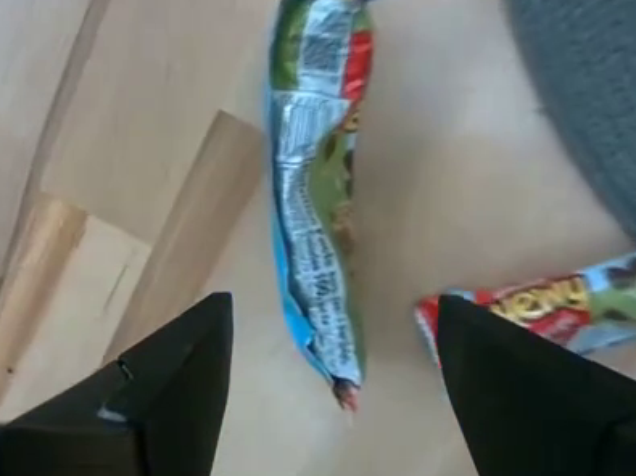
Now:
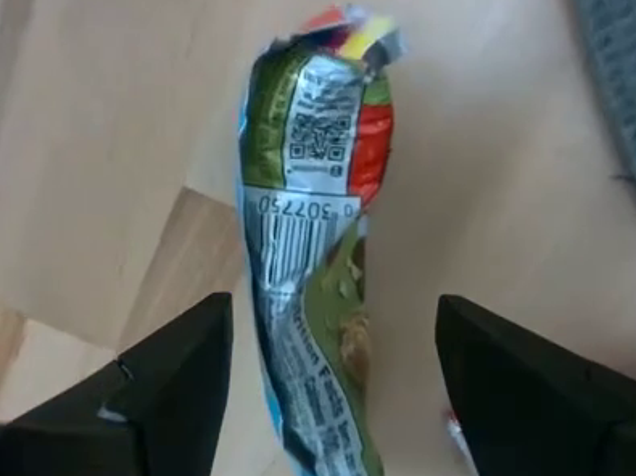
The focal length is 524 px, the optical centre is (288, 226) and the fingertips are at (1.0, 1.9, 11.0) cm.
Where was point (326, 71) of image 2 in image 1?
[328, 4]
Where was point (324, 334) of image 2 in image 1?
[321, 211]
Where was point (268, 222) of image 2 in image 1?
[285, 113]
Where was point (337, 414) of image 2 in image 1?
[328, 264]
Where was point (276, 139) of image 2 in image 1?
[293, 52]
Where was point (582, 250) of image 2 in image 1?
[515, 167]
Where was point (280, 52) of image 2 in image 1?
out of view
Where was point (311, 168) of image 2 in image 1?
[316, 75]
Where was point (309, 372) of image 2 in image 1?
[309, 228]
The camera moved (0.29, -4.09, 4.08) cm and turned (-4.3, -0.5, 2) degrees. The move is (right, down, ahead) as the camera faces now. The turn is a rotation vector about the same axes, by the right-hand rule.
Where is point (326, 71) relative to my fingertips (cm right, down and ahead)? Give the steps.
Match in image 1: (328, 4)
Lens distortion: small
Without the rotation = (328, 4) rotated by (4.3, 0.5, -2) degrees = (325, -46)
Disparity in y = -46 - 71 = -117 px
Pixels from centre = -46 - 226 = -272 px
Depth = (focal length · move down - pixels from centre · move ahead) / disparity = (524 · (-4.09) - (-272) · 4.08) / (-117) = (-2143.16 - (-1109.76)) / (-117) = -1033.4 / (-117) = 8.8 cm
Right of the camera = (x - centre x) · depth / focal length = (326 - 288) · 8.8 / 524 = 0.6 cm
Down from the camera = (y - centre y) · depth / focal length = (71 - 226) · 8.8 / 524 = -2.6 cm
Offset = (right, down, depth) - fingertips = (0.6, -2.6, 8.8) - (1.0, 1.9, 11.0) = (-0.4, -4.5, -2.2) cm
If I closed now, would that point be between the fingertips? no
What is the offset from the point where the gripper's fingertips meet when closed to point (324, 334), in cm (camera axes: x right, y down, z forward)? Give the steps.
Match in image 1: (321, 211)
Lens distortion: small
Without the rotation = (321, 211) rotated by (4.3, 0.5, -2) degrees = (325, 170)
Disparity in y = 170 - 334 = -164 px
Pixels from centre = 170 - 226 = -56 px
Depth = (focal length · move down - pixels from centre · move ahead) / disparity = (524 · (-4.09) - (-56) · 4.08) / (-164) = (-2143.16 - (-228.48)) / (-164) = -1914.68 / (-164) = 11.7 cm
Right of the camera = (x - centre x) · depth / focal length = (324 - 288) · 11.7 / 524 = 0.8 cm
Down from the camera = (y - centre y) · depth / focal length = (334 - 226) · 11.7 / 524 = 2.4 cm
Offset = (right, down, depth) - fingertips = (0.8, 2.4, 11.7) - (1.0, 1.9, 11.0) = (-0.2, 0.5, 0.7) cm
If I closed now, would that point be between the fingertips? yes
